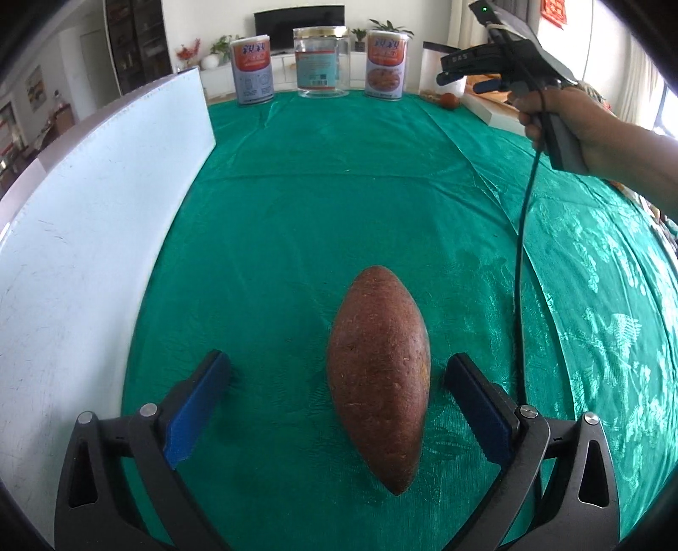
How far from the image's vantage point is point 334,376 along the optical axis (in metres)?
0.085

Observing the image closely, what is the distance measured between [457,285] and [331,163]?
0.148 metres

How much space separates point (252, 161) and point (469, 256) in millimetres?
202

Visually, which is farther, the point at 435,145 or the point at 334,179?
the point at 435,145

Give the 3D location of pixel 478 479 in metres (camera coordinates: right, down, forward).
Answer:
(0.064, 0.089, 0.078)

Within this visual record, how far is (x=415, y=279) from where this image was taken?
0.141 m

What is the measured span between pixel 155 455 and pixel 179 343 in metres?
0.084

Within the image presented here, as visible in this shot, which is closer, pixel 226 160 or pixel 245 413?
pixel 245 413

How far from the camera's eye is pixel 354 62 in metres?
0.338

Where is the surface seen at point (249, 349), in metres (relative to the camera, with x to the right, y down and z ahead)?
(-0.041, 0.034, 0.118)

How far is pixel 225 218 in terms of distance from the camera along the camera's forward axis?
172 mm

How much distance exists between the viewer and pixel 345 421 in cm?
8.0

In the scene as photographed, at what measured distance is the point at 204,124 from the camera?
8.28 inches

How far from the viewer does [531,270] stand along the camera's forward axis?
0.475ft

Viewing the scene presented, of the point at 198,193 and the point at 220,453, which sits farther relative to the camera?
the point at 198,193

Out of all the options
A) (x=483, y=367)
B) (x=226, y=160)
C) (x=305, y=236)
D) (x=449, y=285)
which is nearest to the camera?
(x=483, y=367)

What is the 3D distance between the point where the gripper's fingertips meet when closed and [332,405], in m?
0.033

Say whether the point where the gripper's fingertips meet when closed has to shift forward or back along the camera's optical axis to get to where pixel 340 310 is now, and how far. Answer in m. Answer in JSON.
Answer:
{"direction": "back", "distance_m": 0.032}

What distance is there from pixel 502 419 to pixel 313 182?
19.3 cm

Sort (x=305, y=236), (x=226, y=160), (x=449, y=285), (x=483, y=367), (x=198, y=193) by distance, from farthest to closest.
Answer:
(x=226, y=160) → (x=198, y=193) → (x=305, y=236) → (x=449, y=285) → (x=483, y=367)

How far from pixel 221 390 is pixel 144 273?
0.097 m

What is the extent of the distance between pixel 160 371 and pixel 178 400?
0.055 meters

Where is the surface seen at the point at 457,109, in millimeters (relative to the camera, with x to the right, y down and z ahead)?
(210, -293, 345)

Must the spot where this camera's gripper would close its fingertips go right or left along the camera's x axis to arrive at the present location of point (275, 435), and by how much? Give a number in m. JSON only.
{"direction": "left", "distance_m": 0.025}

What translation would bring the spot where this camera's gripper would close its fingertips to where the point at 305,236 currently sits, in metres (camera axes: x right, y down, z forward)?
(-0.018, -0.062, 0.030)

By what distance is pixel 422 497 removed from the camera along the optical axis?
7.7 cm

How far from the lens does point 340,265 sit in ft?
0.483
